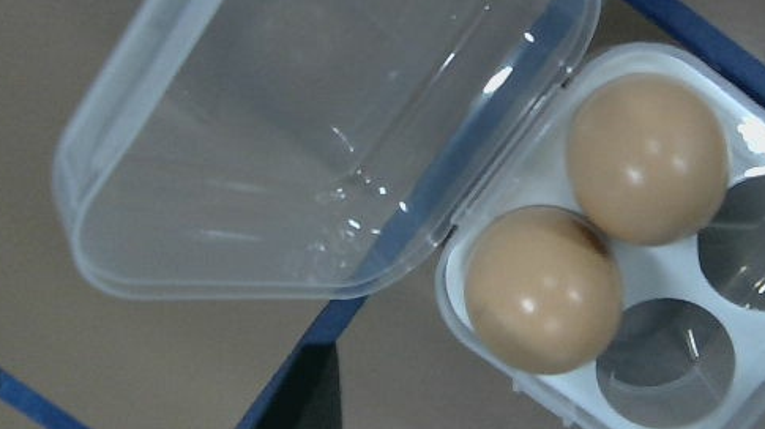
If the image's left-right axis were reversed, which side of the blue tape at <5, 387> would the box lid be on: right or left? left
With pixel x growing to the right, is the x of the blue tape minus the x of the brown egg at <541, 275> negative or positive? negative
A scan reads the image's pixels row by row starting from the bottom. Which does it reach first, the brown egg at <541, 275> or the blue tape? the blue tape
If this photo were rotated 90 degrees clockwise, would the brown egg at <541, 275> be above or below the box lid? below
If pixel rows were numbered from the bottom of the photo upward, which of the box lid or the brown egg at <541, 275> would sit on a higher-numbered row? the box lid
